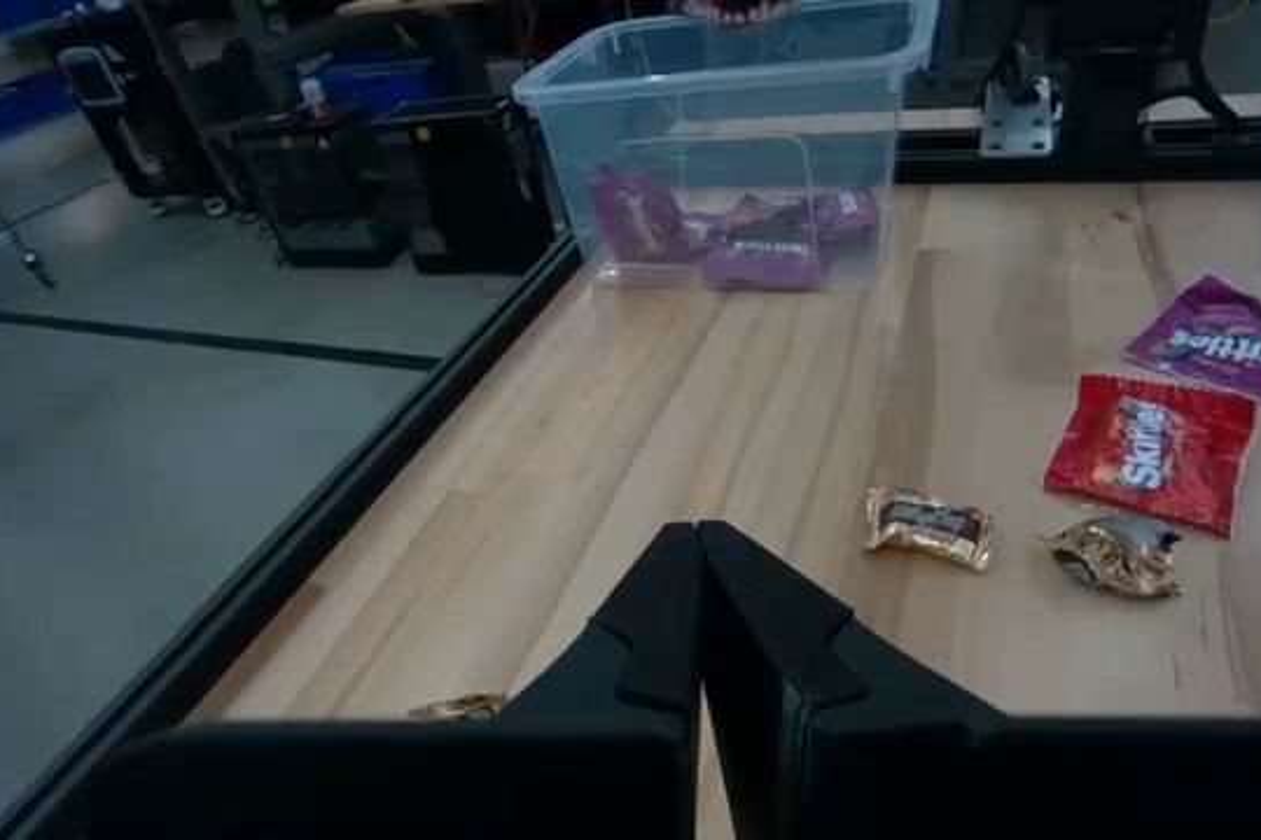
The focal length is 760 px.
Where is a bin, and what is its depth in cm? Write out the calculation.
Position in the image: (715, 120)
Endpoints: (549, 144), (893, 144)
Size in the image = 893 - 549 = 344 px
Physical size ≈ 21.7 cm
Distance = focal length · physical size / size in the image = 760 · 21.7 / 344 = 47.9 cm
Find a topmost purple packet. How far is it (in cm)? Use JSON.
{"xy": [1213, 341], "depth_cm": 38.9}
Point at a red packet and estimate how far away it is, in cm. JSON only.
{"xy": [1152, 453], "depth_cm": 32.9}
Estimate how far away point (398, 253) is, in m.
2.922
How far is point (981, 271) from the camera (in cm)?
49.4
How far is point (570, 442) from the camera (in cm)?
42.8
